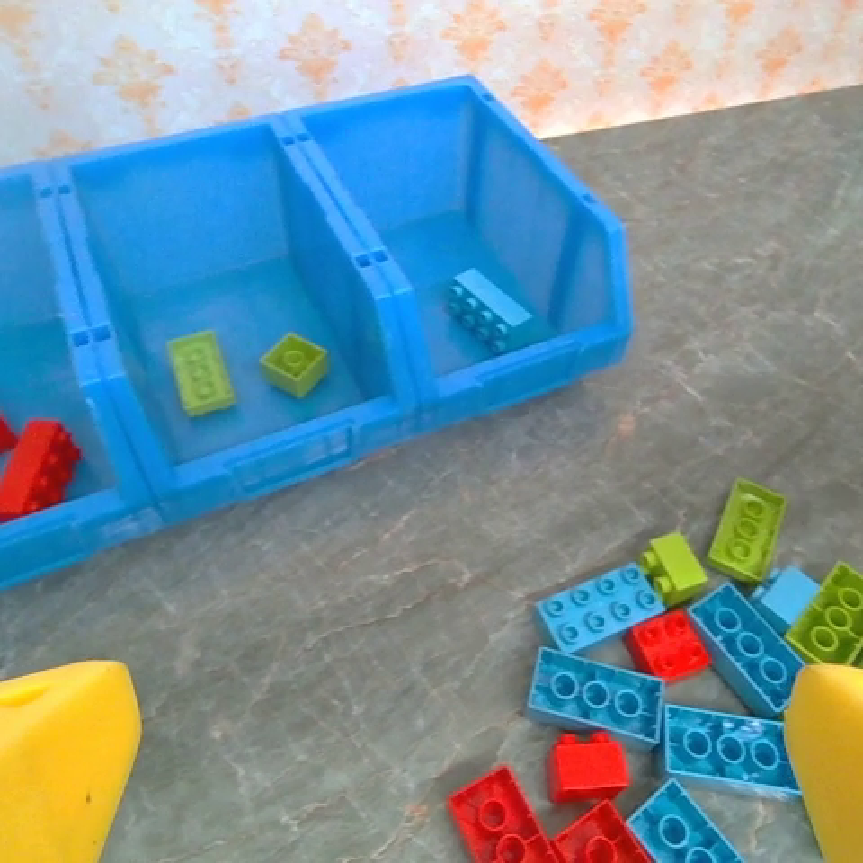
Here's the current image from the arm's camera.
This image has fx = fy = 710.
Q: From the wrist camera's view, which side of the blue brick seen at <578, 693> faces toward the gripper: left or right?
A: left
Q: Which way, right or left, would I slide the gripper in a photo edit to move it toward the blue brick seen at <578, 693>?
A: right
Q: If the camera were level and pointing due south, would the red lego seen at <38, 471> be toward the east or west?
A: east
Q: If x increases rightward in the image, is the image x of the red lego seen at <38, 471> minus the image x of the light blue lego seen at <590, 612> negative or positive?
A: negative
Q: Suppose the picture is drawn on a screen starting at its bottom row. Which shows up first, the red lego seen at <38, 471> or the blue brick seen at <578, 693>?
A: the blue brick
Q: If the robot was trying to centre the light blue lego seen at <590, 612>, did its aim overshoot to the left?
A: yes
